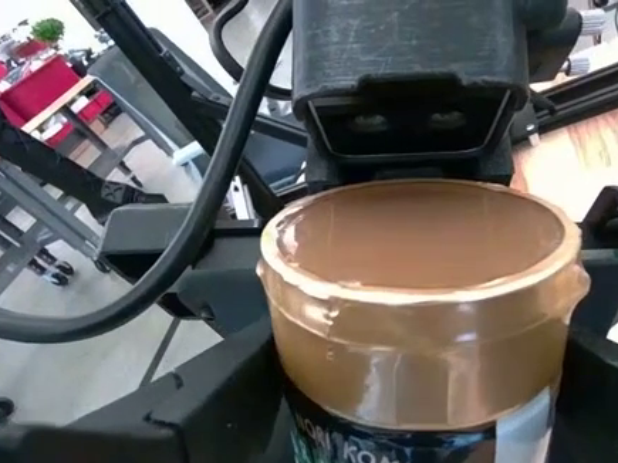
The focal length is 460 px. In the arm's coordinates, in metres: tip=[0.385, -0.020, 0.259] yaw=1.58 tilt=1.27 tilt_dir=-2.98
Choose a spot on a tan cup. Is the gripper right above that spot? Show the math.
Tan cup: pixel (425, 279)
Where the gripper would land: (418, 334)
Error right in the image ~ 0.014 m
Error up in the image ~ -0.018 m (as if seen from straight overhead; perspective puts the point's pixel above the landing spot)
Image right, in the arm's axes = (cos(yaw), sin(yaw)) = (cos(1.58), sin(1.58)) = (-0.009, 1.000)
Image up, in the arm's axes = (-sin(yaw), cos(yaw)) = (-1.000, -0.009)
Move = error right * image right + error up * image up = 0.014 * (-0.009, 1.000) + (-0.018) * (-1.000, -0.009) = (0.018, 0.014) m
New position = tip + move = (0.385, -0.020) + (0.018, 0.014) = (0.403, -0.006) m
Length of the move = sqrt(0.018**2 + 0.014**2) = 0.023 m
Lined up (within 0.02 m)? 0.023 >= 0.02, so no
